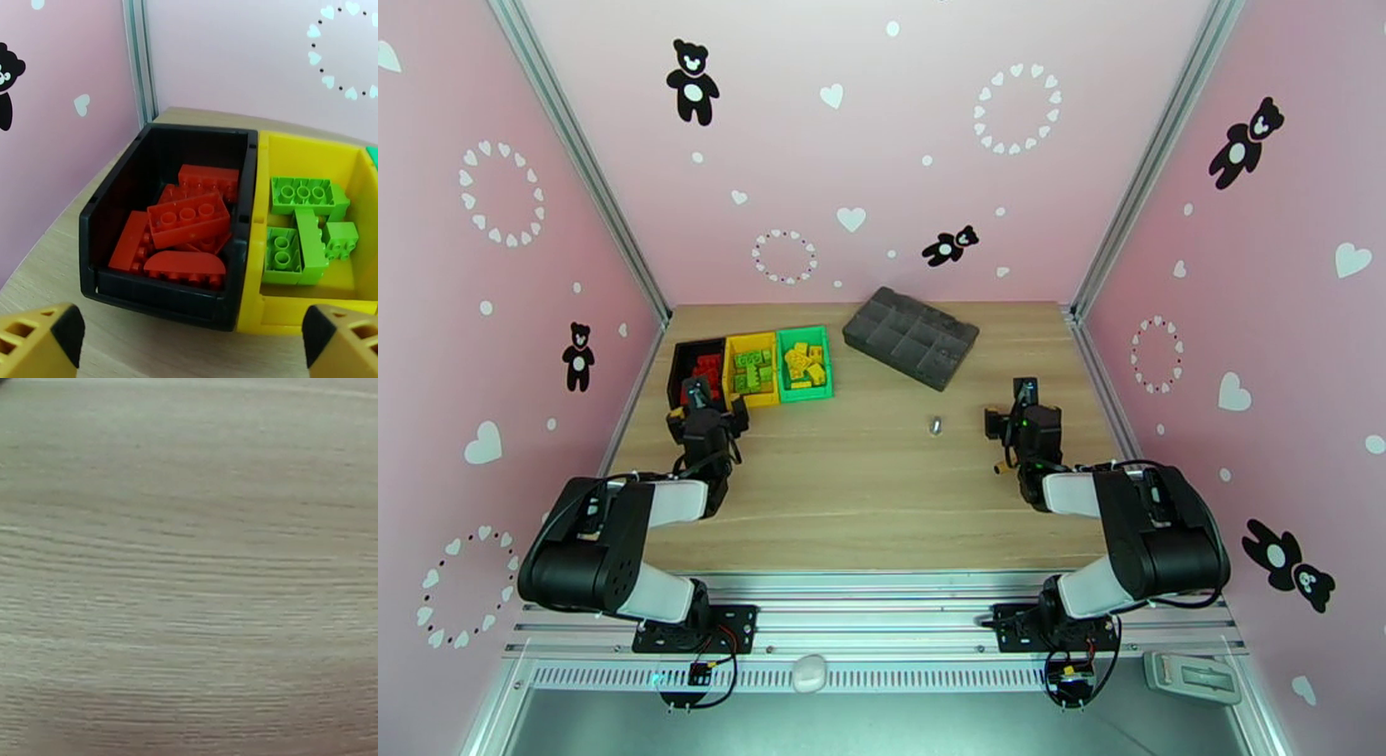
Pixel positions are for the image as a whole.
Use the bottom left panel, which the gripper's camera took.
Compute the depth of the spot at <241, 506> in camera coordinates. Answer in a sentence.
The distance from the camera to the spot at <241, 506> comes out to 0.228 m.

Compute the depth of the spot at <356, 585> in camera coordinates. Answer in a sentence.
The distance from the camera to the spot at <356, 585> comes out to 0.213 m.

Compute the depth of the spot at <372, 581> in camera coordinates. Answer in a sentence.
The distance from the camera to the spot at <372, 581> comes out to 0.216 m.

